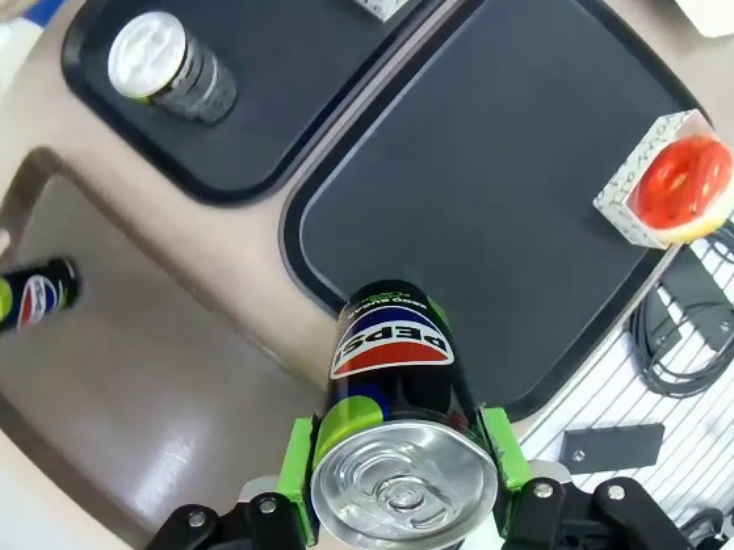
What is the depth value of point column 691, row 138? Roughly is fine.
About 29 centimeters.
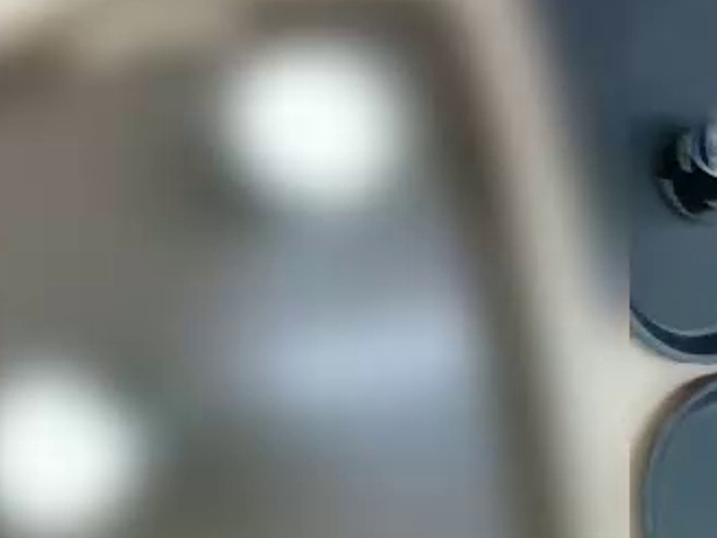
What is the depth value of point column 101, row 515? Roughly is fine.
About 34 centimeters.
